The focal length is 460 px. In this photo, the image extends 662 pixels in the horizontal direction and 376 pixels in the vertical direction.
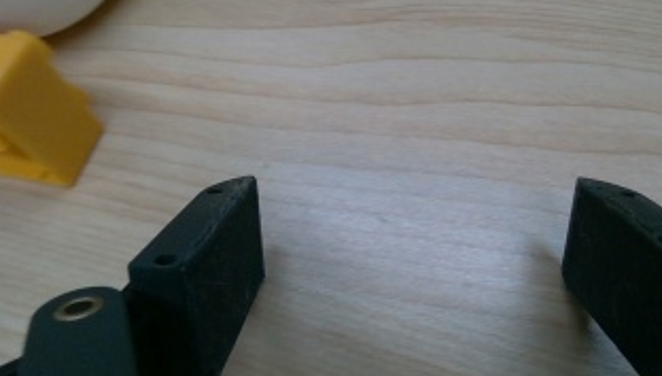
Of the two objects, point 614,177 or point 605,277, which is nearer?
point 605,277

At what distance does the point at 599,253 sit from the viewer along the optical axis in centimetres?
7.6

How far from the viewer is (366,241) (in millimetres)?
109

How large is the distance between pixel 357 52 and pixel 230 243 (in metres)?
0.081

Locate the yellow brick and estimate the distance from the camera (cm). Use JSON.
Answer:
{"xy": [1, 111], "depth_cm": 9.9}

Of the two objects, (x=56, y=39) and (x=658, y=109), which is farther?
(x=56, y=39)

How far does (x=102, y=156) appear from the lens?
0.413 ft

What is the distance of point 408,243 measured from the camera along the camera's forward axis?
0.108 metres

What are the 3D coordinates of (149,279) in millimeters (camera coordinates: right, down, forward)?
(-24, 12, 64)

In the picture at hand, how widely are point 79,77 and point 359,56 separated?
8.1 centimetres

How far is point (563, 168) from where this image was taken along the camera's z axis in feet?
0.373

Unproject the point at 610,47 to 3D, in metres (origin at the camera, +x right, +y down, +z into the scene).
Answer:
(0.084, -0.043, 0.132)

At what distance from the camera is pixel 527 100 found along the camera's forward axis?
0.409ft

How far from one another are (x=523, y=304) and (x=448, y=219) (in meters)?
0.026

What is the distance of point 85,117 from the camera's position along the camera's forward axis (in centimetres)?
12.3

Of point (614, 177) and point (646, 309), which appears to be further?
point (614, 177)

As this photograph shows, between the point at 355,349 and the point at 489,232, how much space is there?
4.1cm

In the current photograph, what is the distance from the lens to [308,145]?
0.403 feet
